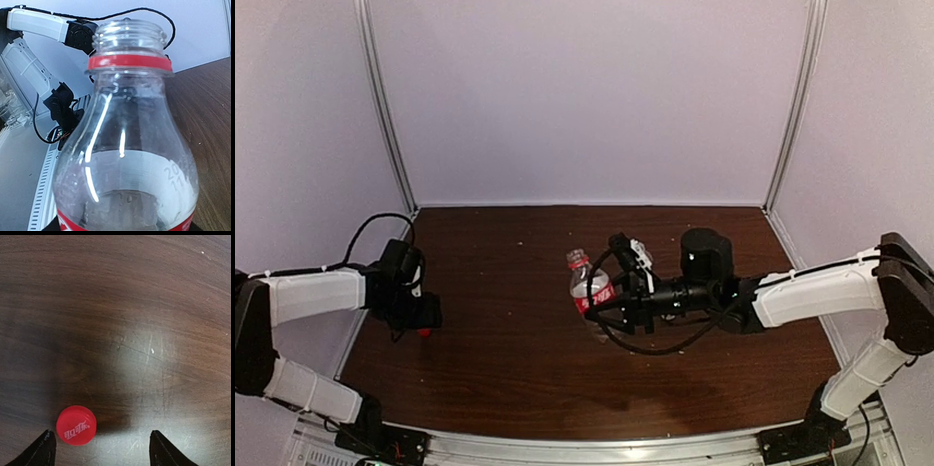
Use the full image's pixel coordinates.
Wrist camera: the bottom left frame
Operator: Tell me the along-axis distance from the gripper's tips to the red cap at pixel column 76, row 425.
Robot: It's 1.4 centimeters.
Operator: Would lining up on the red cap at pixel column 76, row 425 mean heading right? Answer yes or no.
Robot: no
